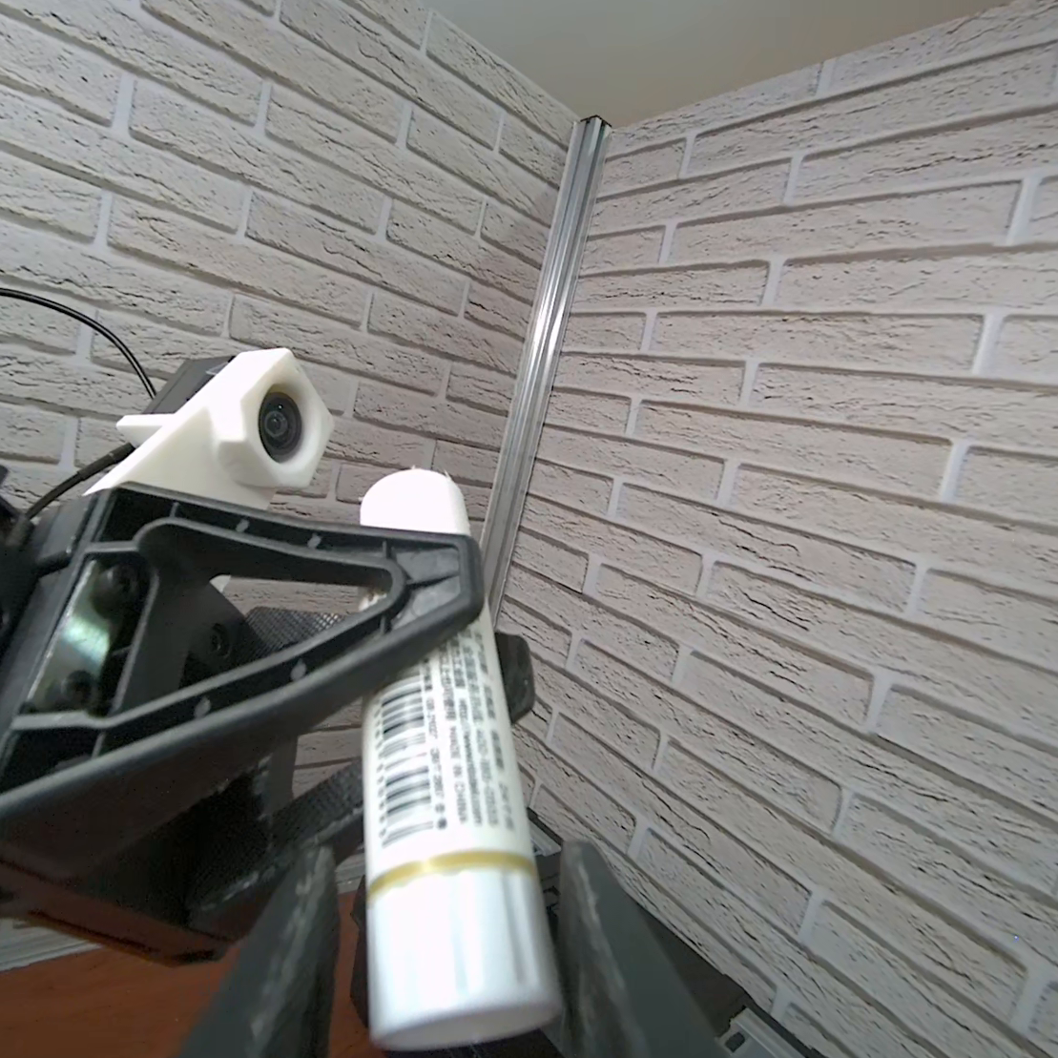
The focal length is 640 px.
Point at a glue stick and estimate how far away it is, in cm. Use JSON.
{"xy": [462, 955], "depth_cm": 8.2}
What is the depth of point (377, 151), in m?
0.720
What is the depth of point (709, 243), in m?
0.718
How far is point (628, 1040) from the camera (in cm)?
6.8
